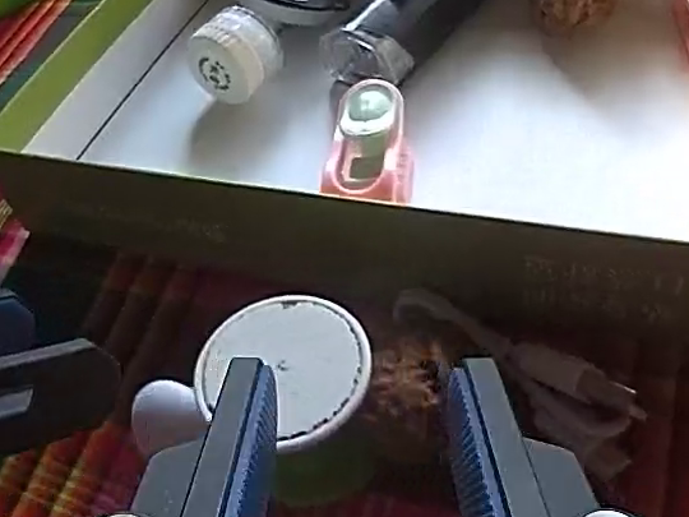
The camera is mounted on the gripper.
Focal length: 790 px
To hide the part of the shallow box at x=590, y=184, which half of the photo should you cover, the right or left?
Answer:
right
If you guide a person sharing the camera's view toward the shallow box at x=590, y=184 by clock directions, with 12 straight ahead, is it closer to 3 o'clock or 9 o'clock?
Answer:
3 o'clock
